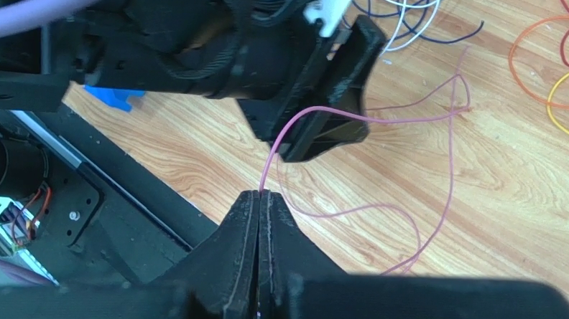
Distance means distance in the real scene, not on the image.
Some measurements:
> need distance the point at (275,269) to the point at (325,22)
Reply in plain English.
The actual distance between the point at (275,269) and the point at (325,22) is close to 18.0 centimetres.
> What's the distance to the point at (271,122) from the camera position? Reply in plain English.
Along the camera's viewing axis, the point at (271,122) is 27.7 centimetres out.
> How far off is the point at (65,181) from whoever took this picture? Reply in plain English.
In this image, the depth of the point at (65,181) is roughly 49.2 centimetres.
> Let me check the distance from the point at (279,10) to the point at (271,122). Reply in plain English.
The point at (279,10) and the point at (271,122) are 6.8 centimetres apart.
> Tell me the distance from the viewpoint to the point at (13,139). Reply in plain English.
The point at (13,139) lies at roughly 48.5 centimetres from the camera.
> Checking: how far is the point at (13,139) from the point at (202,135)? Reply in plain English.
The point at (202,135) lies at a distance from the point at (13,139) of about 21.3 centimetres.
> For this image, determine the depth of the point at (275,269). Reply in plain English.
The picture puts the point at (275,269) at a depth of 8.5 centimetres.
